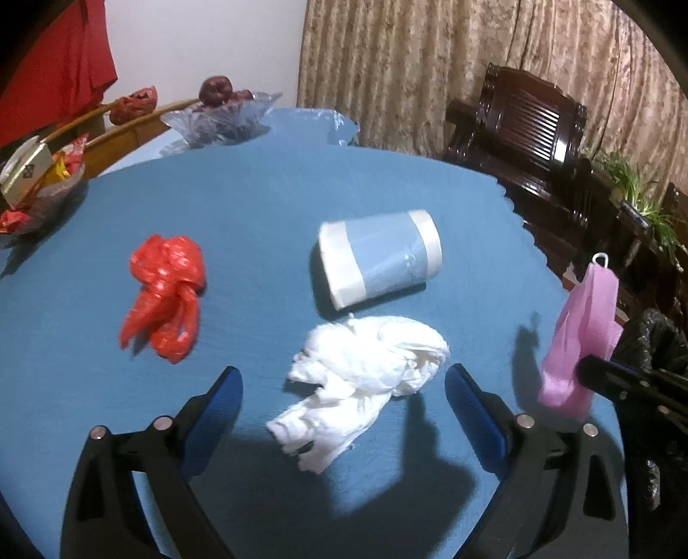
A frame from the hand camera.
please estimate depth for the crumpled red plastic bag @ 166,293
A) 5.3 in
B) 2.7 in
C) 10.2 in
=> A
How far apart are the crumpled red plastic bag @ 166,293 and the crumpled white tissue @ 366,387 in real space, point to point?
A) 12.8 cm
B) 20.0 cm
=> A
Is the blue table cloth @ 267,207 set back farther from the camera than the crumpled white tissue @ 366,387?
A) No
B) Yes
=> B
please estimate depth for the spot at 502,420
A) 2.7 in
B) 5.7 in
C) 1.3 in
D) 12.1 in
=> A
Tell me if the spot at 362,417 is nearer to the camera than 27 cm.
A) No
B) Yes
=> B
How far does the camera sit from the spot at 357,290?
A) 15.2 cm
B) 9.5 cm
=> A
